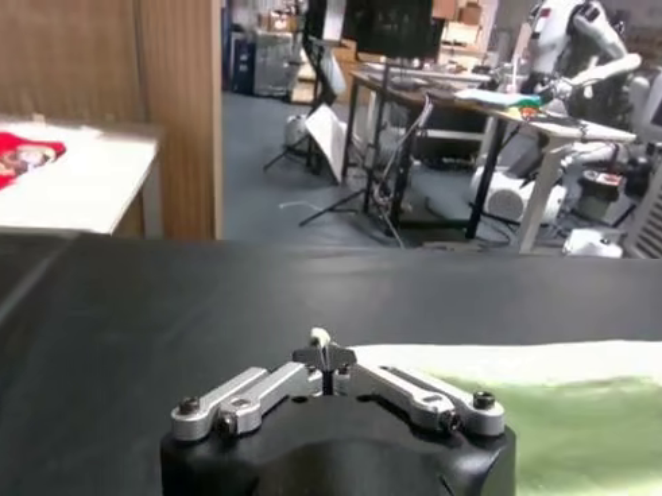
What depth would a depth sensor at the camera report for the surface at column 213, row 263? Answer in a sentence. The estimated depth of the surface at column 213, row 263 from the camera is 49.2 centimetres.
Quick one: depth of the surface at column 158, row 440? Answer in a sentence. From where the picture was taken, the surface at column 158, row 440 is about 28.8 centimetres away.
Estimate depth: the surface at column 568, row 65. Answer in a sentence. In camera coordinates, the surface at column 568, row 65 has a depth of 265.2 centimetres.
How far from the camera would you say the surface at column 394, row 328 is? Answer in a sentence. The camera depth at the surface at column 394, row 328 is 43.3 centimetres.
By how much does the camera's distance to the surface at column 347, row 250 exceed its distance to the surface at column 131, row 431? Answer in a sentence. Measured from the camera, the surface at column 347, row 250 sits behind the surface at column 131, row 431 by 27.1 centimetres.
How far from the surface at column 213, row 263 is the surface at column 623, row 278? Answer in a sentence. In the real scene, the surface at column 623, row 278 and the surface at column 213, row 263 are separated by 52.1 centimetres, point to point.
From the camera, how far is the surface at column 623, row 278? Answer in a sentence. Seen from the camera, the surface at column 623, row 278 lies at a depth of 59.2 centimetres.
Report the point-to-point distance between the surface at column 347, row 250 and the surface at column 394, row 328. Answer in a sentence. The real-world distance between the surface at column 347, row 250 and the surface at column 394, row 328 is approximately 15.4 centimetres.
